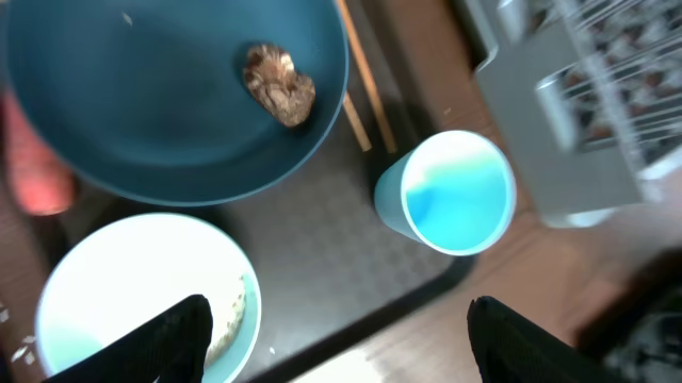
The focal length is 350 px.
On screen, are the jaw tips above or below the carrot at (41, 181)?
Below

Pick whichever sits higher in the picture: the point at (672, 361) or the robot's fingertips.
The robot's fingertips

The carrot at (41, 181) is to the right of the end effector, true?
No

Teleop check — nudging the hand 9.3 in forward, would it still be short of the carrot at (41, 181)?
No

